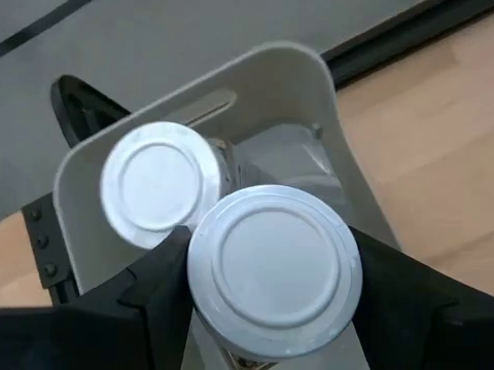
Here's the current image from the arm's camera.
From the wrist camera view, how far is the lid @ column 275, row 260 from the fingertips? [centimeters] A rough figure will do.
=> 3cm
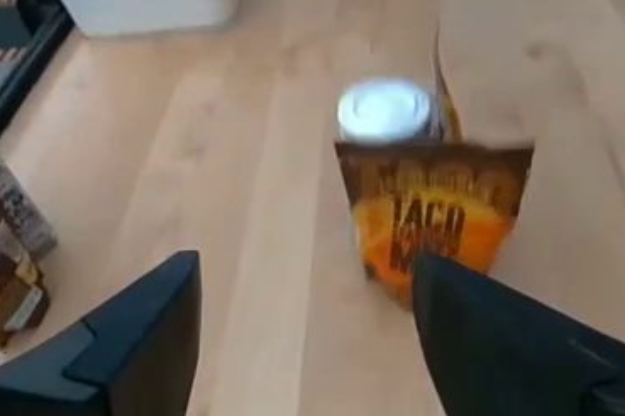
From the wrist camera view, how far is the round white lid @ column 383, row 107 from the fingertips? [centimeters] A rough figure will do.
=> 18cm
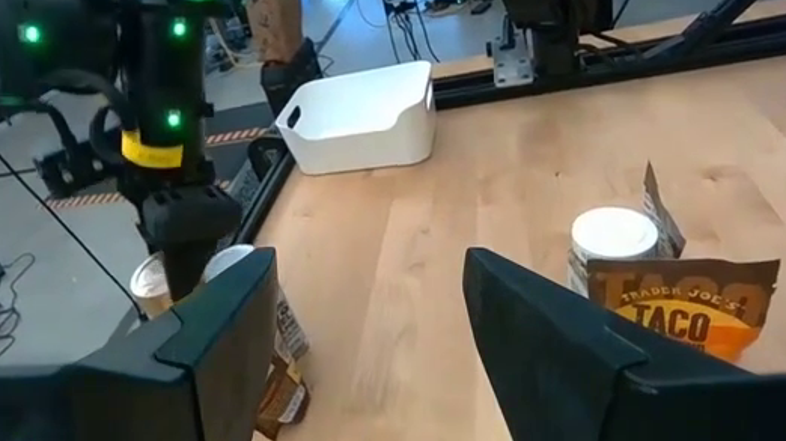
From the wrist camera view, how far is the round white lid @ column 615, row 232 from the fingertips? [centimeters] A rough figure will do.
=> 23cm
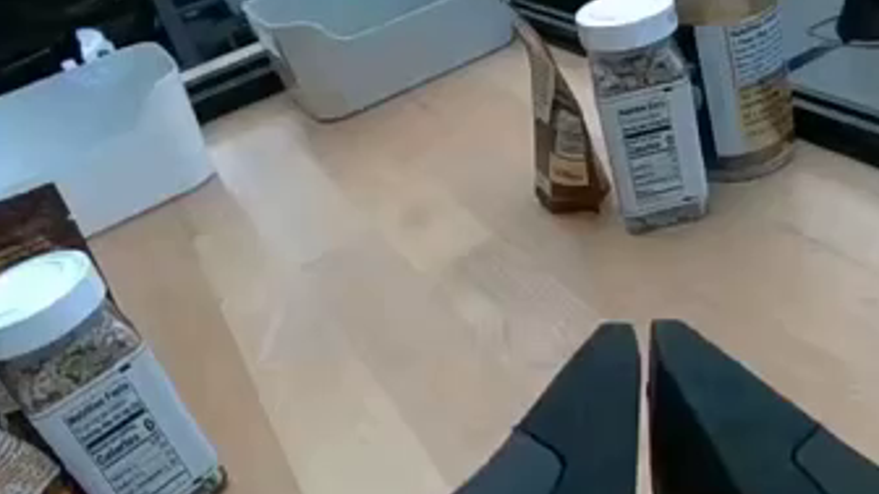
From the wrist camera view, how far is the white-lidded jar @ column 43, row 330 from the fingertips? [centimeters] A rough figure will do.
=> 24cm
